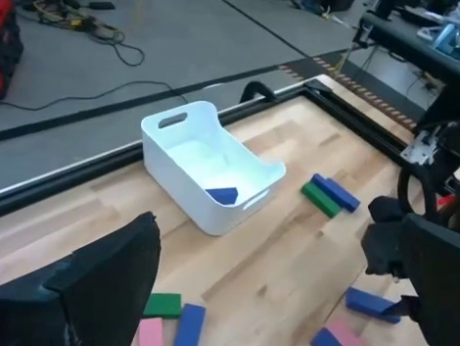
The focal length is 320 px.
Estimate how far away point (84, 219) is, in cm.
41.0
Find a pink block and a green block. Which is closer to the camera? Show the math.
Pink block: pixel (151, 325), depth ≈ 33.4 cm
Green block: pixel (323, 202), depth ≈ 54.6 cm
Depths: 33.4 < 54.6
Closer to the camera: pink block
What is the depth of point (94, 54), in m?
2.19
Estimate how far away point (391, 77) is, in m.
3.34
